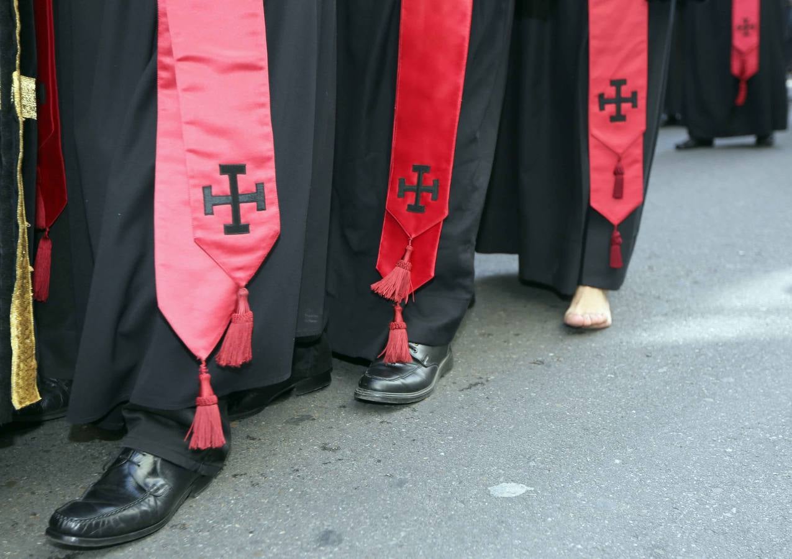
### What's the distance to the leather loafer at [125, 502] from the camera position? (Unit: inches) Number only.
61.9

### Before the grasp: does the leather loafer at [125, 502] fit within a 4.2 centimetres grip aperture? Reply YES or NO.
NO

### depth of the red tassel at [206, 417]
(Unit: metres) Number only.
1.579

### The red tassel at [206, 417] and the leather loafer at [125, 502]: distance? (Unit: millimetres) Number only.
144

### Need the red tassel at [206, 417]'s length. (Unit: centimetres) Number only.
10.8

